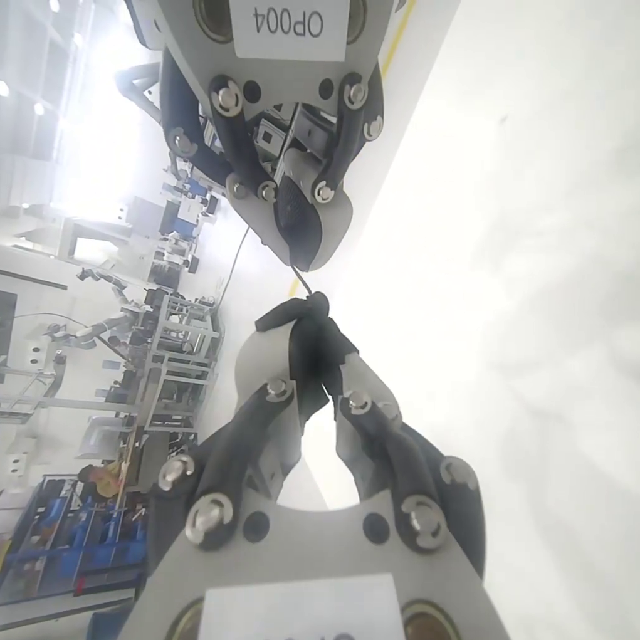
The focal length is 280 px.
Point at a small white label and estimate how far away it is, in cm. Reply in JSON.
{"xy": [268, 28], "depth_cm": 8.1}
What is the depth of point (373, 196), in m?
1.669
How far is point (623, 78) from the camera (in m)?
0.229
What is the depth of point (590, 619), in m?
0.174
